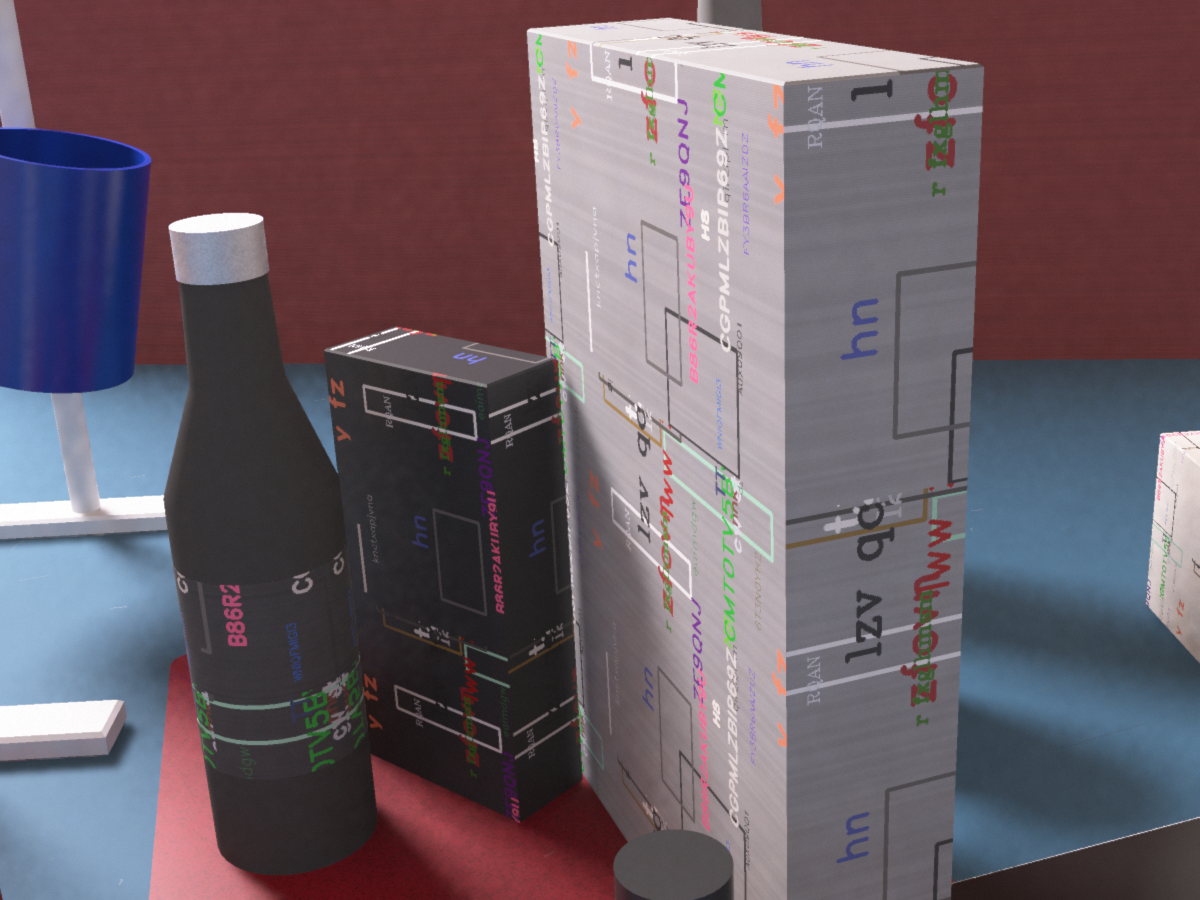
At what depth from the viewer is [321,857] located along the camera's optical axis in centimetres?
54.6

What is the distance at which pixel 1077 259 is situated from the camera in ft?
3.47

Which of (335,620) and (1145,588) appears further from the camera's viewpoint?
(1145,588)

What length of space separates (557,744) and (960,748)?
0.538 feet

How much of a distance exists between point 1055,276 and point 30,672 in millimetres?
722

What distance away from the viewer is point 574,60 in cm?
47.1

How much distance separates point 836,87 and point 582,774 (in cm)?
32.9

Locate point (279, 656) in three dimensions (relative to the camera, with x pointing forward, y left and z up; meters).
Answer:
(0.515, 0.109, -0.070)

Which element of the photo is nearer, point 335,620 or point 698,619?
point 698,619

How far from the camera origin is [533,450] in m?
0.53

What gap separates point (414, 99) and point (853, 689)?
30.47 inches

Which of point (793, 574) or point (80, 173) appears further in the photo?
point (80, 173)

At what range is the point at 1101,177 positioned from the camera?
3.397 feet

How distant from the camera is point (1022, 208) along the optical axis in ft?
3.44

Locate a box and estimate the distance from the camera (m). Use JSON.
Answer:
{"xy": [460, 562], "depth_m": 0.544}

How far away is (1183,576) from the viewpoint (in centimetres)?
67.2

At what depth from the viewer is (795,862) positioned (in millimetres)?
413

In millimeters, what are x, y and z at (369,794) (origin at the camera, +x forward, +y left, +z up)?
(562, 86, -128)
